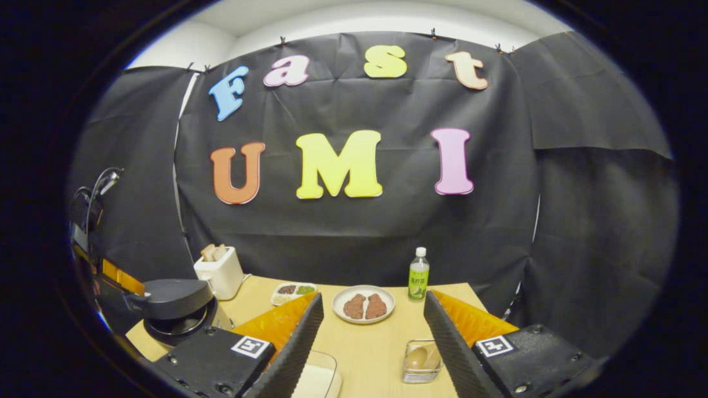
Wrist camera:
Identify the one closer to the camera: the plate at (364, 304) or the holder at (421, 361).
holder
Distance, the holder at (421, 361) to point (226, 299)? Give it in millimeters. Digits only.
676
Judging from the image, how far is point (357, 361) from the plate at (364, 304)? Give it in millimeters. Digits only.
248
